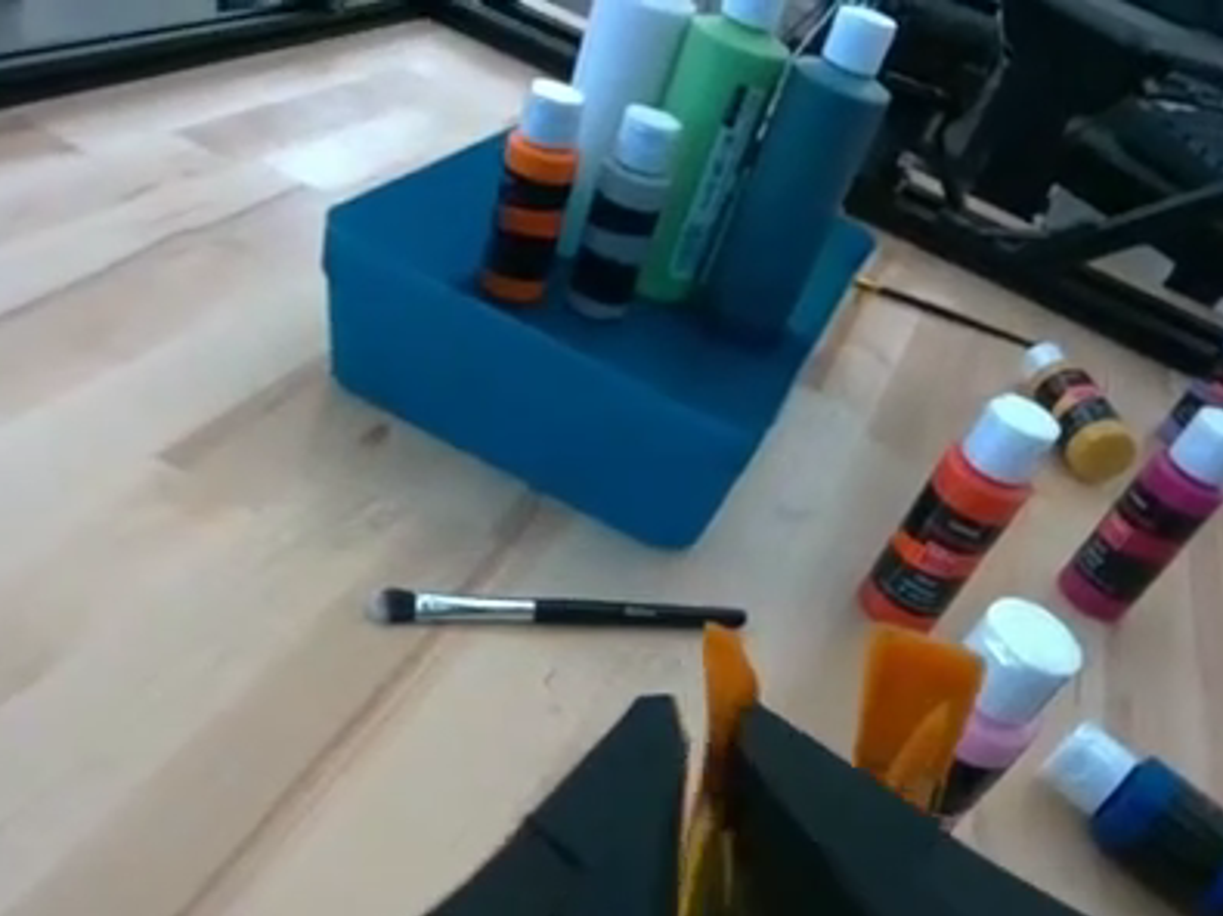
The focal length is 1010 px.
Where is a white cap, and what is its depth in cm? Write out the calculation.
Location: (1088, 762)
Edges: (1061, 794), (1115, 739)
Apparent span = √((1115 - 1061)² + (794 - 739)²) = 77 px
Physical span ≈ 2.7 cm
Depth = focal length × physical span / apparent span = 1010 × 2.7 / 77 = 35.4 cm
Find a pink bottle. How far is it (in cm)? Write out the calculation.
Location: (1178, 490)
Edges: (1127, 486), (1188, 538)
Apparent span = √((1188 - 1127)² + (538 - 486)²) = 80 px
Physical span ≈ 3.3 cm
Depth = focal length × physical span / apparent span = 1010 × 3.3 / 80 = 41.7 cm
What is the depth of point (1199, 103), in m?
0.94
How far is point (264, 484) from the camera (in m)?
0.36
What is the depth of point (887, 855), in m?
0.07
